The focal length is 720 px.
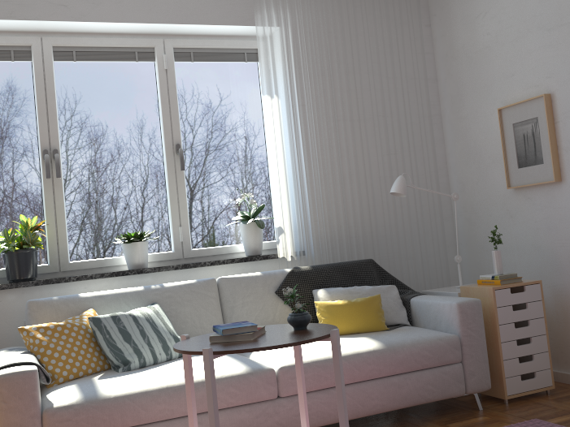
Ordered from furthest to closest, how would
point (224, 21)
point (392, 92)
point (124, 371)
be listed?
point (392, 92), point (224, 21), point (124, 371)

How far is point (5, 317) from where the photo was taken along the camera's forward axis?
160 inches

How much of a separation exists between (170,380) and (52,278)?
1222 millimetres

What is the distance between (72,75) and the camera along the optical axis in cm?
453

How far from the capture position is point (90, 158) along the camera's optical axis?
14.9 ft

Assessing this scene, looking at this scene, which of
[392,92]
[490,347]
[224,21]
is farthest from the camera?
[392,92]

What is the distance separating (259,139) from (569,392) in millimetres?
2511

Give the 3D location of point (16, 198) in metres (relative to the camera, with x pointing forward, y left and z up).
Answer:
(4.36, 1.61, 0.09)

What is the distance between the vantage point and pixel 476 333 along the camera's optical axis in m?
3.85

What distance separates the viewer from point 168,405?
10.6 feet

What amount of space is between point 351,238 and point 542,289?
1.29m

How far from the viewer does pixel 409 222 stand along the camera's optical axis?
16.3ft

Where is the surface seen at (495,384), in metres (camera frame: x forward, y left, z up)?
(4.01, -1.17, -0.95)

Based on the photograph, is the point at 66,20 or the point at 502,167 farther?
the point at 502,167

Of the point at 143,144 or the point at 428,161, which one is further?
the point at 428,161

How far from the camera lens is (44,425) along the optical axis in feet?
9.96

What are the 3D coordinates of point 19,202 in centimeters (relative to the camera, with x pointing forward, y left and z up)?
(436, 160, 7)

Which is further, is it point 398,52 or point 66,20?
point 398,52

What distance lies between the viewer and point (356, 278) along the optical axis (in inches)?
176

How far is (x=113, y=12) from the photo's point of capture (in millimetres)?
4396

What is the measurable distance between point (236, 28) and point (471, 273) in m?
2.35

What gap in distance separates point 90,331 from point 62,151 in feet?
4.37

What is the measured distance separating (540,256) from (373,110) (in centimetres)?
147
